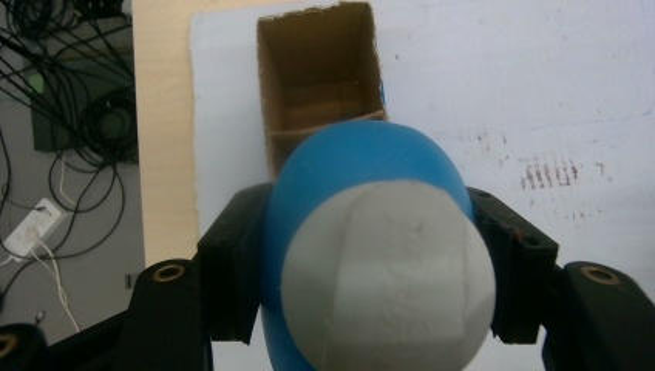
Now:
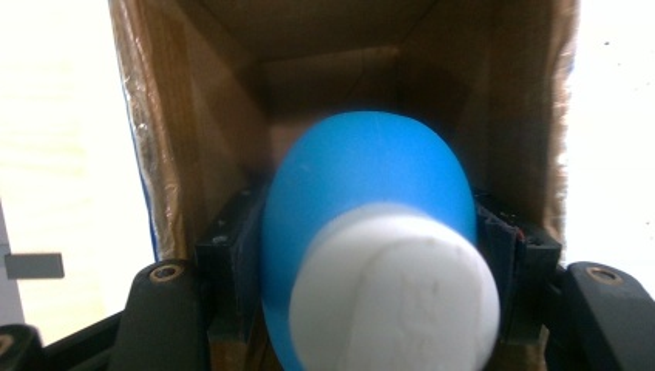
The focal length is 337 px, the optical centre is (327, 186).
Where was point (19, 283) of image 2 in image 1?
hidden
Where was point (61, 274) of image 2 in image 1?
hidden
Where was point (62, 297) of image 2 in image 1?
hidden
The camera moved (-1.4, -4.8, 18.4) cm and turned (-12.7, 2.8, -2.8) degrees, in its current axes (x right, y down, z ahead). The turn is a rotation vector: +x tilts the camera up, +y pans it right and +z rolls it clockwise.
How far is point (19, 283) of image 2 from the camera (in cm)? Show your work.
In image 1: hidden, so can't triangulate
Estimated depth ≈ 27.6 cm
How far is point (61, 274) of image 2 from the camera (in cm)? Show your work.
In image 1: hidden, so can't triangulate
Estimated depth ≈ 27.3 cm
